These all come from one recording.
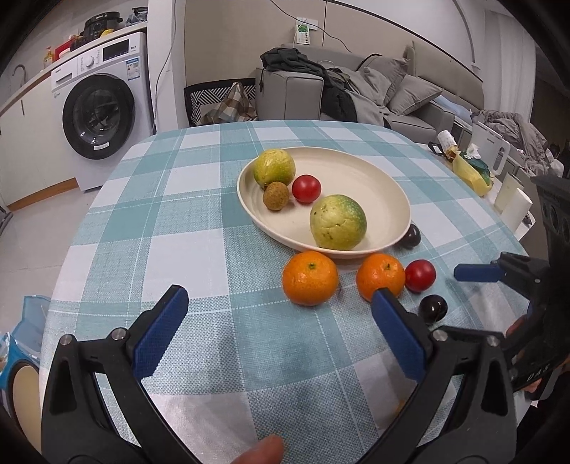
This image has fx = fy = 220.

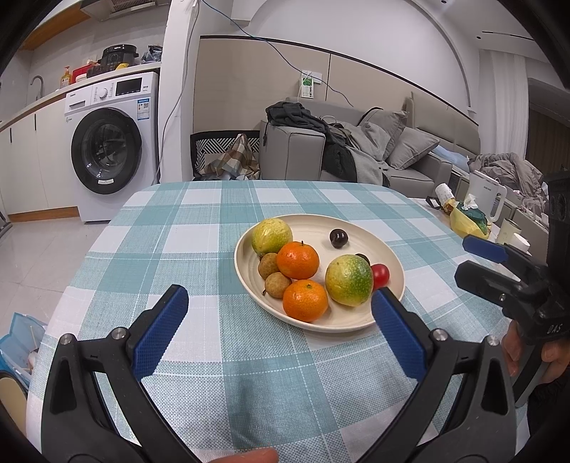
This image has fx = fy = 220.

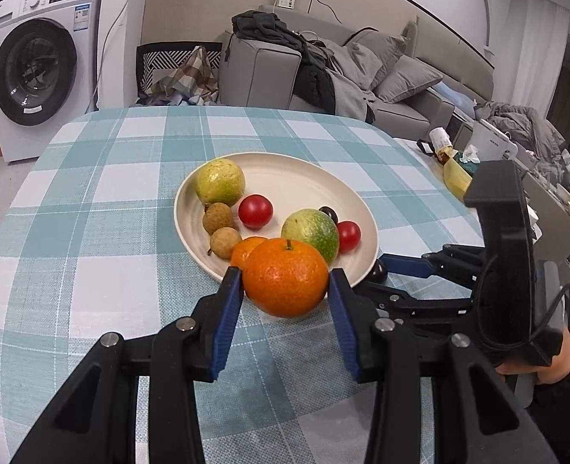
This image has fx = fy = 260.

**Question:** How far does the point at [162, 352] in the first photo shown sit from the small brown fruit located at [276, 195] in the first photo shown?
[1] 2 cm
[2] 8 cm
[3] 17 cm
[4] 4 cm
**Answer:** [3] 17 cm

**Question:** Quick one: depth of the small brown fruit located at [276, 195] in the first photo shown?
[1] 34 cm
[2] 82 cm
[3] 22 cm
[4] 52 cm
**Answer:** [3] 22 cm

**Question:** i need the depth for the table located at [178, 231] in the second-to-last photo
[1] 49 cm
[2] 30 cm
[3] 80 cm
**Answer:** [2] 30 cm

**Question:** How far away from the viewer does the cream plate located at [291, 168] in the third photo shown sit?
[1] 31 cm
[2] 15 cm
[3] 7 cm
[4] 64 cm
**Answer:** [1] 31 cm

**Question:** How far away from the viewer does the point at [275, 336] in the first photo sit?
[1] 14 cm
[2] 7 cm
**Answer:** [1] 14 cm

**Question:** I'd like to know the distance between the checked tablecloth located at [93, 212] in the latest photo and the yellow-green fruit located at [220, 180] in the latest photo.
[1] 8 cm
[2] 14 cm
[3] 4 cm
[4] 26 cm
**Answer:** [2] 14 cm

